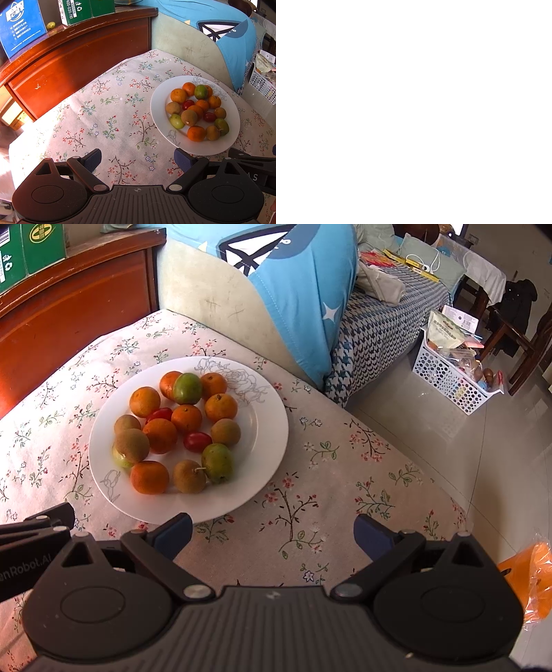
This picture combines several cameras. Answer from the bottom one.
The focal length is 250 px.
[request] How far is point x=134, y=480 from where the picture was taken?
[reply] 185mm
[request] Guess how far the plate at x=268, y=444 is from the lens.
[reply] 235mm
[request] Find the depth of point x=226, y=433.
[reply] 218mm
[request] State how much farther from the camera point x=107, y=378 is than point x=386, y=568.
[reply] 212mm
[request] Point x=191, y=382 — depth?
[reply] 228mm
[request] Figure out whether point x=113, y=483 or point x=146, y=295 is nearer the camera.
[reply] Point x=113, y=483
